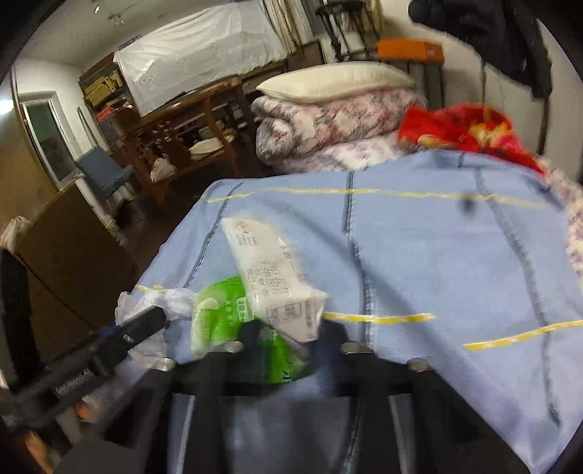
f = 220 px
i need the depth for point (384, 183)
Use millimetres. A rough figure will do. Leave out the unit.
229
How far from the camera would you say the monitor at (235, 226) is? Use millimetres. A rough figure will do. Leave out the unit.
Can't see any monitor
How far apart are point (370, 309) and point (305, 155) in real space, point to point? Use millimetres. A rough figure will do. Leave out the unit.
724
